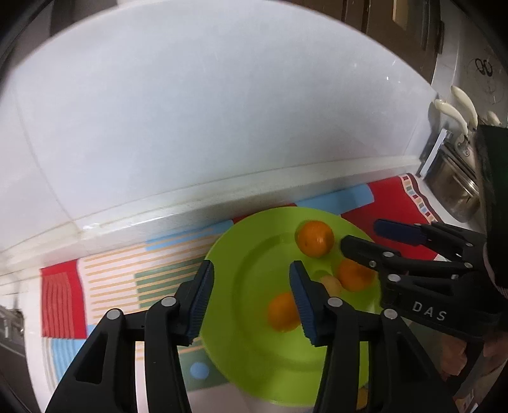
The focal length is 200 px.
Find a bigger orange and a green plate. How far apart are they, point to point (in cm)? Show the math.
Bigger orange: pixel (314, 237), depth ≈ 19.7 cm
Green plate: pixel (279, 367), depth ≈ 12.7 cm
Gap across the image ≈ 11.4 cm
Depth gap = 19.7 − 12.7 = 7.0 cm
Straight-line distance = √(gap across the image² + depth gap²) = √(11.4² + 7.0²) = 13.4 cm
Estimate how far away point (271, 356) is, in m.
0.136
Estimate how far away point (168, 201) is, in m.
0.191
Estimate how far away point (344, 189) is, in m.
0.279
